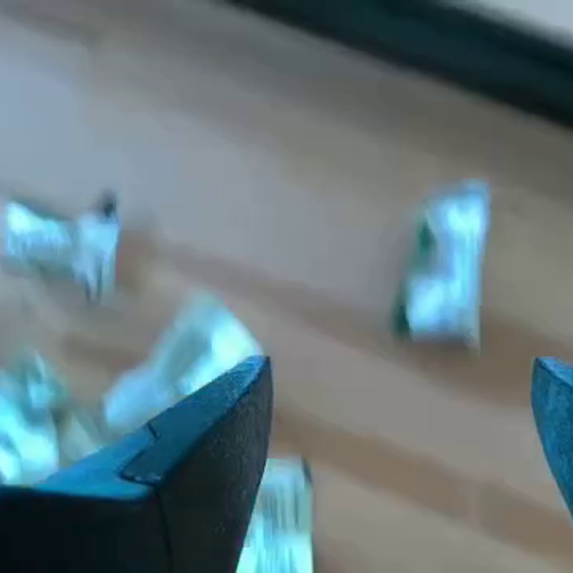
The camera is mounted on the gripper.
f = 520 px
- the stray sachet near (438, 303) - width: 0.9 inches.
